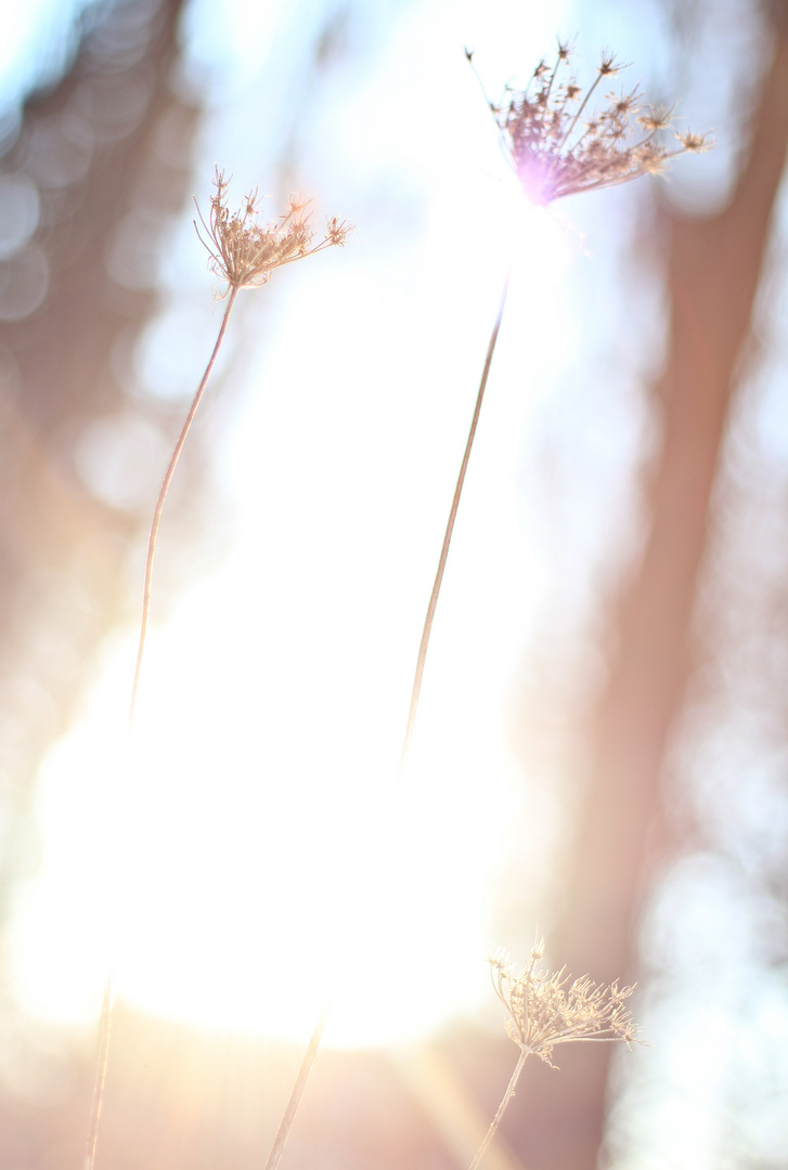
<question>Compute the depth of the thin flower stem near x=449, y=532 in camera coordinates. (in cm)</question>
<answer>roughly 19.0 cm</answer>
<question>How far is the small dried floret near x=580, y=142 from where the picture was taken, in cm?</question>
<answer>roughly 21.8 cm</answer>
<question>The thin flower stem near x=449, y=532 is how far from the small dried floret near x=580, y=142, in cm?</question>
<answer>roughly 12.1 cm</answer>
